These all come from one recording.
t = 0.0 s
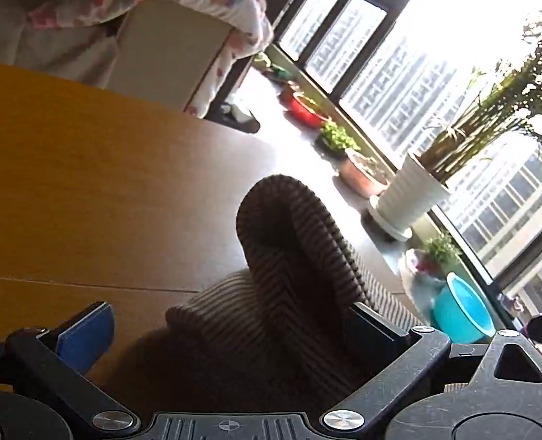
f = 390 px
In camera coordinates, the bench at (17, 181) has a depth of 22.6 cm.
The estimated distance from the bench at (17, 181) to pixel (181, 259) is 13.0 cm.
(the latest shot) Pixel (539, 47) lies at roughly 157.2 cm from the camera.
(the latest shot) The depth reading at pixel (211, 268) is 28.5 cm.
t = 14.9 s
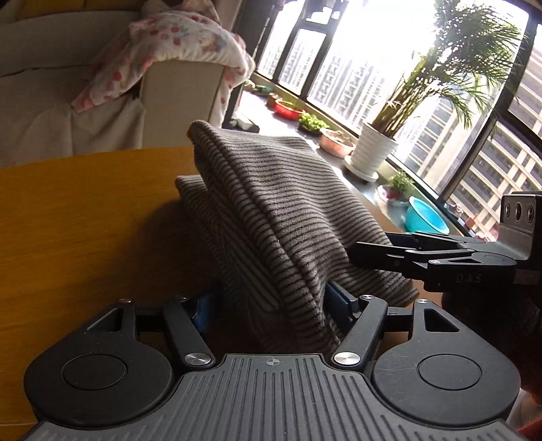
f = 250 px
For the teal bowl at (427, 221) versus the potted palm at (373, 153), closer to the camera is the teal bowl.
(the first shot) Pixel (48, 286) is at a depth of 19.0 cm.
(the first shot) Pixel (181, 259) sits 27.3 cm from the camera.
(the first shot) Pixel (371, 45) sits 285.2 cm from the camera.
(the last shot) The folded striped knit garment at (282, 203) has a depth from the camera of 14.1 cm.
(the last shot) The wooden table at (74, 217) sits 16.9 cm from the camera.
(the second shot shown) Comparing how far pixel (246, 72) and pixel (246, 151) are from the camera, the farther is pixel (246, 72).
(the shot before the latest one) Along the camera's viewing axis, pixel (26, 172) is 23.7 cm out.
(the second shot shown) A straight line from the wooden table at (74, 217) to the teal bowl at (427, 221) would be 176.5 cm long.
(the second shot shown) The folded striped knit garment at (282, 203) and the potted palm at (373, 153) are 186.8 cm apart.
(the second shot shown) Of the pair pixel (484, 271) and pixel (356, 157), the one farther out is pixel (356, 157).
